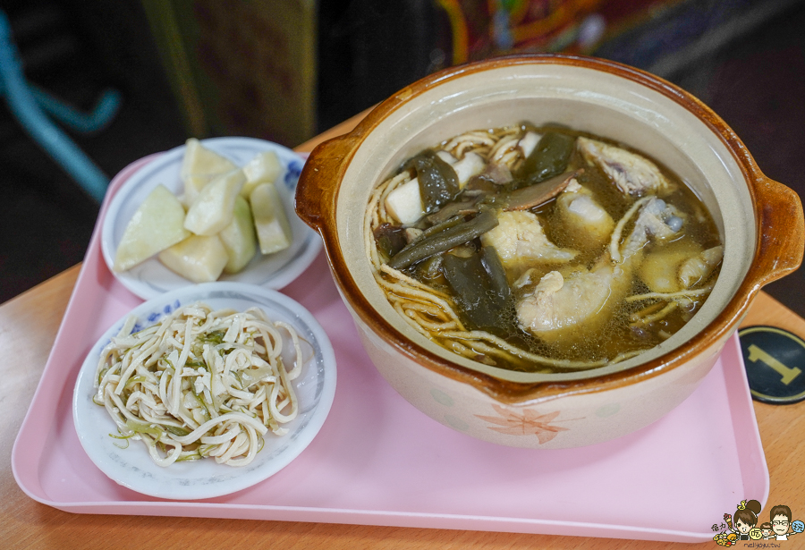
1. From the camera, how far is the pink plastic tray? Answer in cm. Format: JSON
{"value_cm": 44.3}
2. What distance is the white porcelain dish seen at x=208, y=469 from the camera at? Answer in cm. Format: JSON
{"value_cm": 42.2}
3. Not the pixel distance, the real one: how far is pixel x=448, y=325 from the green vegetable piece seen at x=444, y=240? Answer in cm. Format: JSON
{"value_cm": 4.6}
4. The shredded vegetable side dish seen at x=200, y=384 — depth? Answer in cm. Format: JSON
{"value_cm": 43.5}
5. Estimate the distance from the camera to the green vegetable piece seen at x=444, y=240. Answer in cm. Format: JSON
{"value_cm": 45.1}
